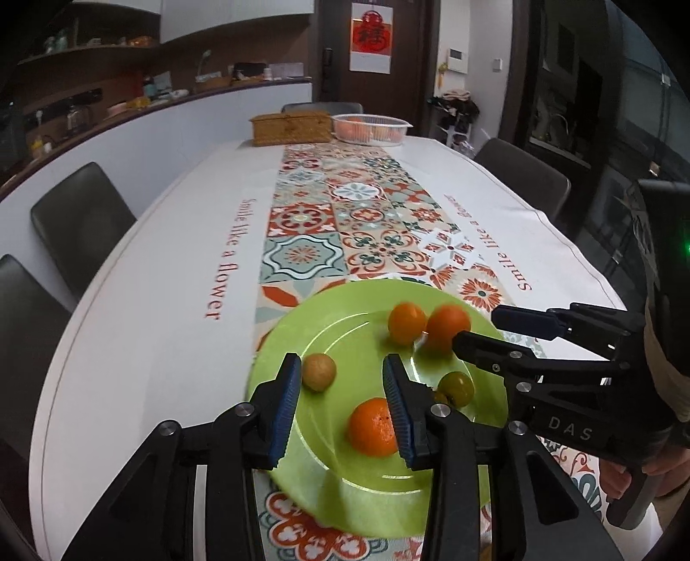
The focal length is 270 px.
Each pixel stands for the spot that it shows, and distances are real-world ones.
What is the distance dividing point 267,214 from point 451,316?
31.6cm

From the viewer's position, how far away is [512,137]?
1299mm

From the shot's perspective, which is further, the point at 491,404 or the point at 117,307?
the point at 117,307

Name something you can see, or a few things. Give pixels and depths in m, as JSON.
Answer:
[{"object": "small tan fruit", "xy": [318, 372], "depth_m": 0.180}, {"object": "green plate", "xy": [328, 488], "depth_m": 0.132}, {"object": "small green fruit", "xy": [456, 386], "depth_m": 0.172}, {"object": "wicker box", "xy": [291, 126], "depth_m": 0.703}]

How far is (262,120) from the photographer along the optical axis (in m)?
0.679

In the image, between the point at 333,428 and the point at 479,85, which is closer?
the point at 333,428

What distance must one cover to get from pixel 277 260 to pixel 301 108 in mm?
950

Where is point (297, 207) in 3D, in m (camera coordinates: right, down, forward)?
(-0.072, -0.139, 0.411)

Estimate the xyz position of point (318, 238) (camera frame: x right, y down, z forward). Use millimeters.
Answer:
(-32, -72, 345)

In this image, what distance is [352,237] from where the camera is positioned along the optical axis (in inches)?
13.68

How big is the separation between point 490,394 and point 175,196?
64.3cm

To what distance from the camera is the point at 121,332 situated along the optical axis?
22.3 cm

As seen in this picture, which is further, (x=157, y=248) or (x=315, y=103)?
(x=315, y=103)

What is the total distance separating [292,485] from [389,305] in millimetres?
173

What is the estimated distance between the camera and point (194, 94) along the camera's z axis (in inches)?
48.50

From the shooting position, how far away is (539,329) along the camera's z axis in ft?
0.468

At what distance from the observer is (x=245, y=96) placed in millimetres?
1263

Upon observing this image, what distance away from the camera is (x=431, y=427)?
70 mm
